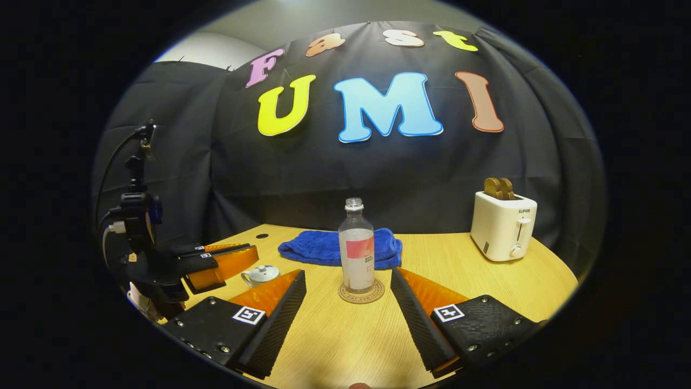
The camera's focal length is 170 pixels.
Is the bottle narrow enough for gripper fingers that max out at 10 cm?
yes

With respect to the camera, is the blue towel at (313,247) moved farther or closer when it's brought to the bottle?
closer

In the image, to move the bottle to the round coaster at (370,296), is the direction down or up?
down

When the round coaster at (370,296) is the comparison point, does the blue towel at (313,247) sit closer to the camera or farther from it?
farther

